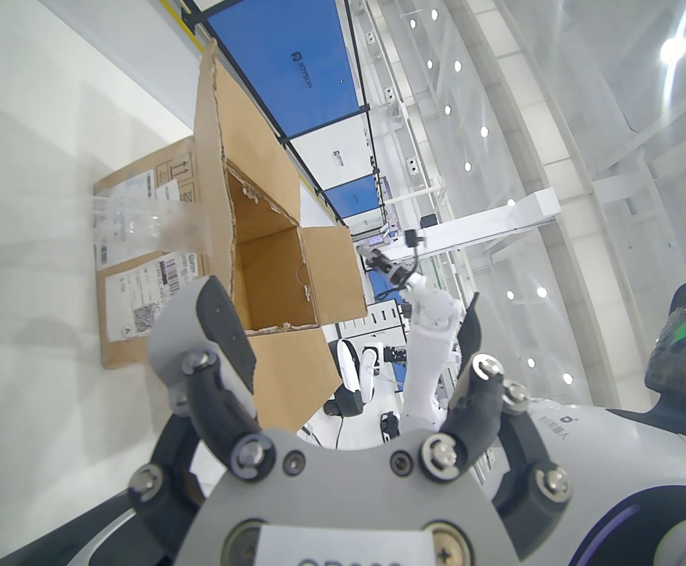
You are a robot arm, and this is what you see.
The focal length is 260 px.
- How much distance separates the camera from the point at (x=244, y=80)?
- 218.6 centimeters.
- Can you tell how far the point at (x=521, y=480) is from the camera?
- 6.3 centimeters.
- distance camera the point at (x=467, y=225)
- 479.7 centimeters.
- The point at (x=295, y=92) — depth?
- 240.3 centimeters.
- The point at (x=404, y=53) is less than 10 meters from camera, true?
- Yes.
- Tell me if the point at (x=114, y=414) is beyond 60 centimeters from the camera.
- No.
